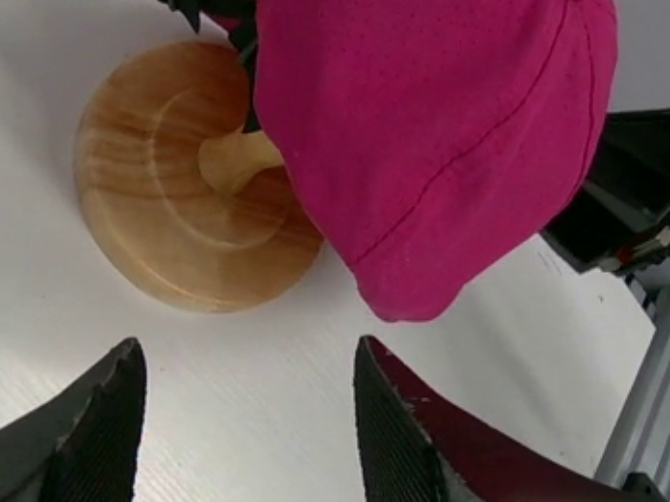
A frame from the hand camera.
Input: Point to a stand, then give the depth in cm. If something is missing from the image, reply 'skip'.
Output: [194, 203], 37.7 cm
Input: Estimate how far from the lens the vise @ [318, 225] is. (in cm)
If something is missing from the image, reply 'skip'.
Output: skip
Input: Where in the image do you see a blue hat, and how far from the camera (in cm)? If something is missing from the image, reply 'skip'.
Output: skip
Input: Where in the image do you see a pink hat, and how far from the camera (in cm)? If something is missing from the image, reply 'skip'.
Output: [433, 47], 23.0 cm
